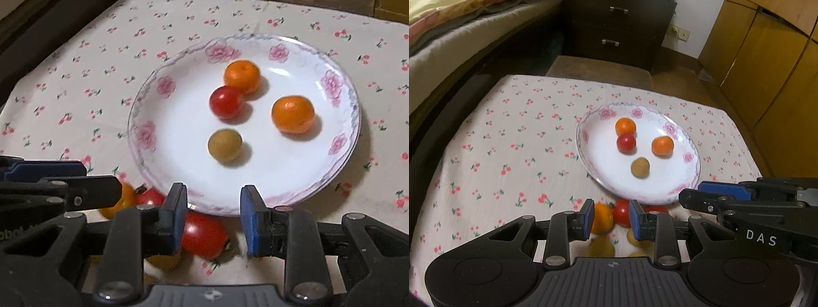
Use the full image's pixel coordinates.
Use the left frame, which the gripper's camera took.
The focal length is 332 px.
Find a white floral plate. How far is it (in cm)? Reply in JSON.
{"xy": [299, 189], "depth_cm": 21.5}
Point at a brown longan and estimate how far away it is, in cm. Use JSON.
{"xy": [224, 145], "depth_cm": 24.6}
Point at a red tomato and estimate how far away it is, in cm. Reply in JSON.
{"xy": [226, 102], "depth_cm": 27.5}
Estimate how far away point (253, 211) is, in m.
0.11
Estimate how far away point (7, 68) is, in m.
0.36
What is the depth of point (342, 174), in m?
0.24
